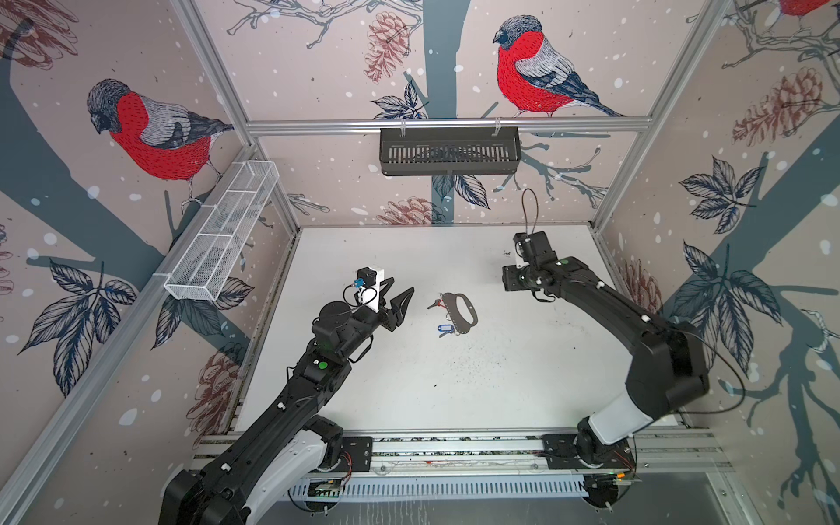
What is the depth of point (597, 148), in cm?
104.7
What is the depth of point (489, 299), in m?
1.049
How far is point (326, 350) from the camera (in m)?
0.595
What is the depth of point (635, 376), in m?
0.478
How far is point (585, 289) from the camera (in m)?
0.574
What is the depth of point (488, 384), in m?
0.855
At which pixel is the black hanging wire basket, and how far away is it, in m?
(428, 151), 1.107 m
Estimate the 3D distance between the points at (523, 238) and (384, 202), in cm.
65.7
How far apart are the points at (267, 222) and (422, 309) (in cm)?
63.5
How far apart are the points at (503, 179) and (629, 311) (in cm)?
74.2
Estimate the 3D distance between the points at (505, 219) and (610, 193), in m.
0.381
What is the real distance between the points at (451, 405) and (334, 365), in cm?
38.8
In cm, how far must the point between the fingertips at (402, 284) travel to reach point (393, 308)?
8.4
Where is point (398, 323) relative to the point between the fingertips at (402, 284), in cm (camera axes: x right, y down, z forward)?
-0.4, 7.8, -5.5
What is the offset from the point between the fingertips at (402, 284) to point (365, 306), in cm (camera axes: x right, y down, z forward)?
-7.2, 3.9, -7.4
